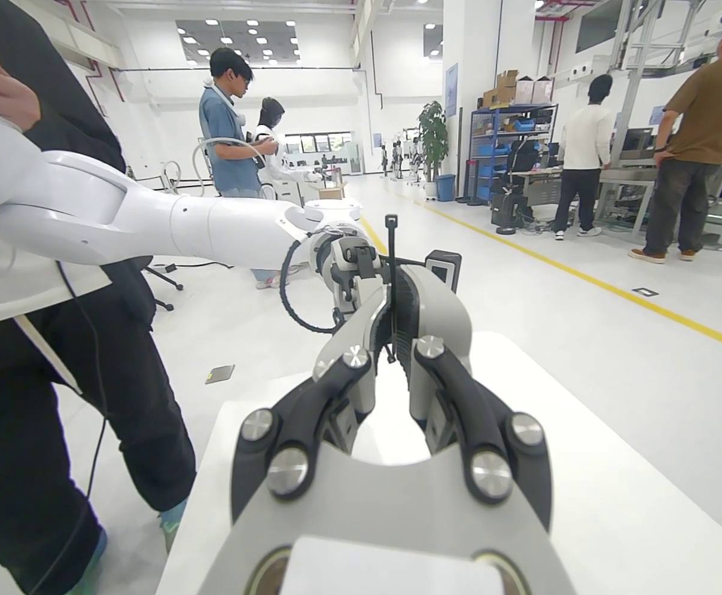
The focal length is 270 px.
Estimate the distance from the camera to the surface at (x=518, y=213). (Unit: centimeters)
331 cm

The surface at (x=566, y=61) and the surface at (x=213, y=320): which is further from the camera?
the surface at (x=566, y=61)

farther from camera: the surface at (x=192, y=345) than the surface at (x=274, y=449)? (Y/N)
Y

